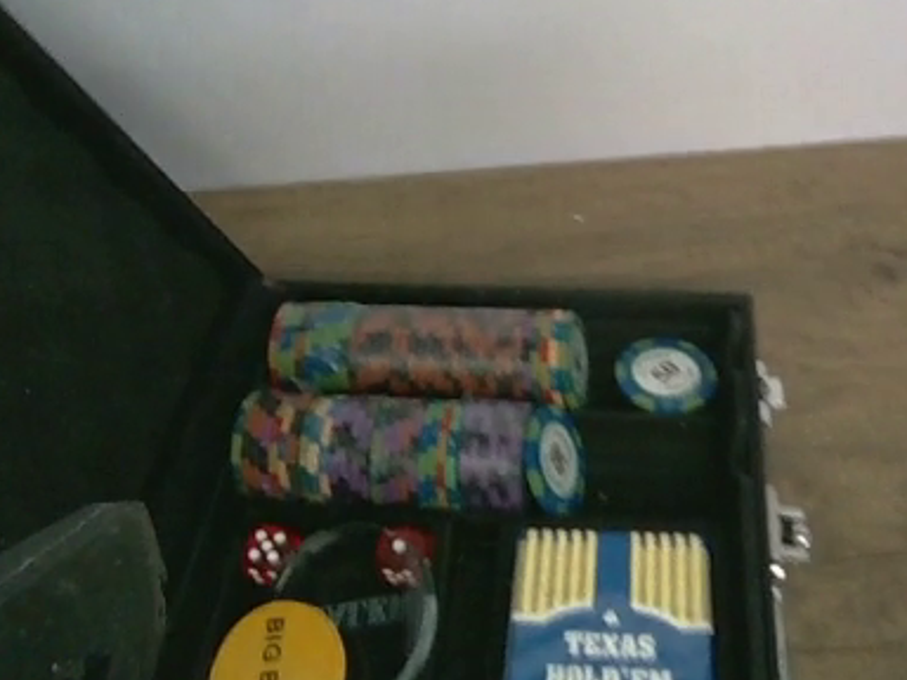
The displacement from the fingertips to the orange BIG BLIND token at pixel <277, 669> in the end-effector frame is 10.0cm to the left, 18.6cm down and 13.6cm forward.
Measured against the claw, the black case at pixel <41, 334> lies left.
Measured left/right from the fingertips, the blue SMALL BLIND token at pixel <664, 374> sits 3.1cm to the right.
